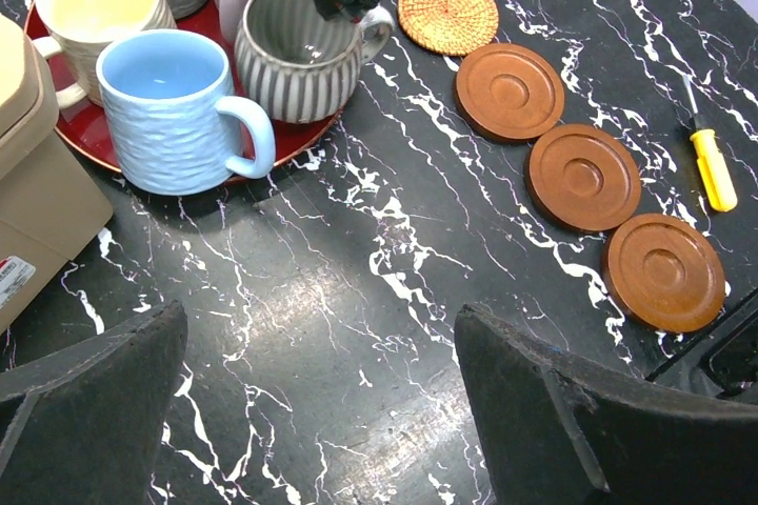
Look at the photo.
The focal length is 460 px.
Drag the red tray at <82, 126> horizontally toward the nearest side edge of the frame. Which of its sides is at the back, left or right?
Right.
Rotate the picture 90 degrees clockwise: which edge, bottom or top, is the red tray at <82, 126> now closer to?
Top.
